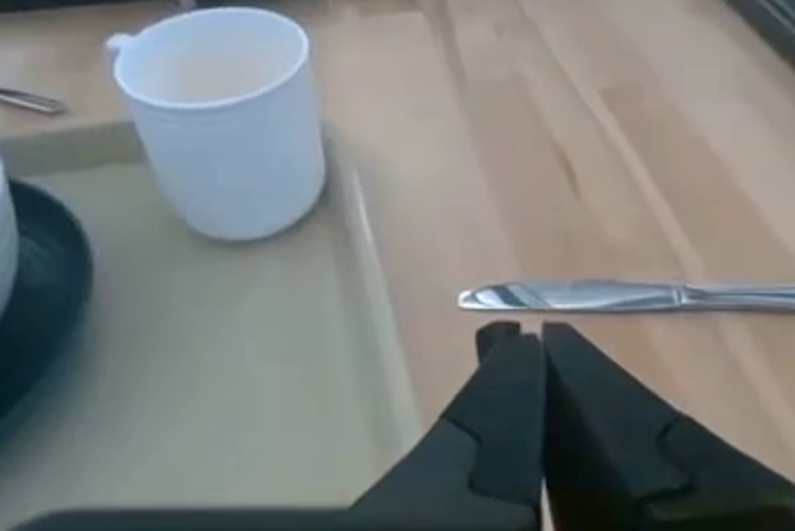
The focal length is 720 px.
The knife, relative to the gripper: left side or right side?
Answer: right
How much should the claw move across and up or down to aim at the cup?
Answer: left by 117 mm and up by 3 mm
